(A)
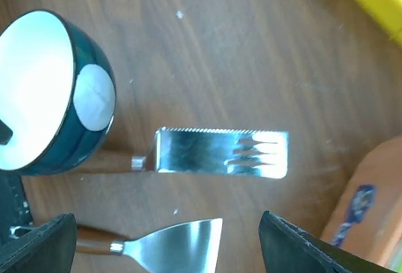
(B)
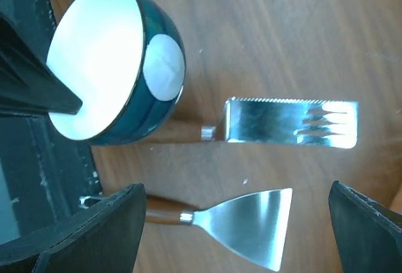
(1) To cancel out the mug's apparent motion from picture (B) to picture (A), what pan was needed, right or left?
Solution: Left
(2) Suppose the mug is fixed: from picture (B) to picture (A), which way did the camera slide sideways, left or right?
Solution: Right
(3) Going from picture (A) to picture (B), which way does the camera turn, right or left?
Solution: Left
